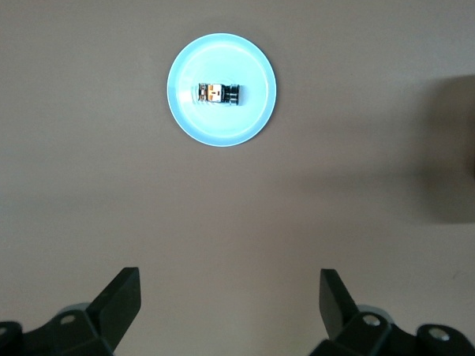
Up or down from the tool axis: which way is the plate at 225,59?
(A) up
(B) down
(A) up
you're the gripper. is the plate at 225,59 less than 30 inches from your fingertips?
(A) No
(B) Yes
(B) Yes
